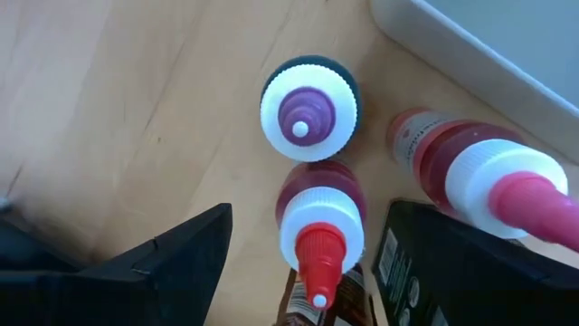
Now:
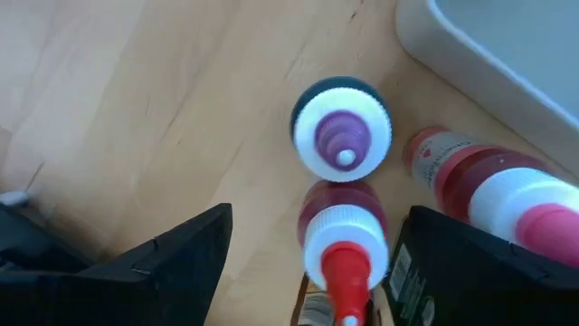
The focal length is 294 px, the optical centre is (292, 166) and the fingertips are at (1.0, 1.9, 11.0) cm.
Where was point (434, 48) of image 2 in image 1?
[408, 25]
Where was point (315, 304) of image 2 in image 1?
[302, 293]
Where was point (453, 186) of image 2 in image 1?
[429, 162]
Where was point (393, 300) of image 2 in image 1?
[383, 284]
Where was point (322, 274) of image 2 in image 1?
[296, 257]
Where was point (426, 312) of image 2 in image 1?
[412, 293]
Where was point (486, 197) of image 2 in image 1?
[459, 170]
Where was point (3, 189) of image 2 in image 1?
out of view
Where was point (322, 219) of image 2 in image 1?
[295, 202]
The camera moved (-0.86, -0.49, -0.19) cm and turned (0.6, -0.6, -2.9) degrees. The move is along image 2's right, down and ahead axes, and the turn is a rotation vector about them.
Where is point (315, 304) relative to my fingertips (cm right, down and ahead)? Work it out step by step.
Same point in image 1: (302, 293)
Lens distortion: small
With the camera's turn undone = (302, 293) rotated by (-0.6, 0.6, 2.9) degrees = (299, 297)
Disparity in x = 299 - 315 = -16 px
Pixels from centre = 299 - 292 = 7 px
Depth = (focal length · move right - pixels from centre · move ahead) / disparity = (294 · (-0.86) - 7 · (-0.19)) / (-16) = (-252.84 - (-1.33)) / (-16) = -251.51 / (-16) = 15.7 cm
Right of the camera = (x - centre x) · depth / focal length = (315 - 292) · 15.7 / 294 = 1.2 cm
Down from the camera = (y - centre y) · depth / focal length = (304 - 166) · 15.7 / 294 = 7.4 cm
From the fingertips = (right, down, depth) - fingertips = (1.2, 7.4, 15.7) - (1.0, 1.9, 11.0) = (0.2, 5.5, 4.7) cm
Would closing now pinch that exact spot? no
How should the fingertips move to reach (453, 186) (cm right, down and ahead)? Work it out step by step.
Same point in image 1: (429, 162)
Lens distortion: small, but the point shifts too little to triangulate reliably
Depth ≈ 11.0 cm
Right of the camera = (x - centre x) · depth / focal length = (453 - 292) · 11.0 / 294 = 6.0 cm
Down from the camera = (y - centre y) · depth / focal length = (186 - 166) · 11.0 / 294 = 0.7 cm
From the fingertips = (right, down, depth) - fingertips = (6.0, 0.7, 11.0) - (1.0, 1.9, 11.0) = (5.0, -1.2, 0.0) cm
Would closing now pinch that exact spot? no
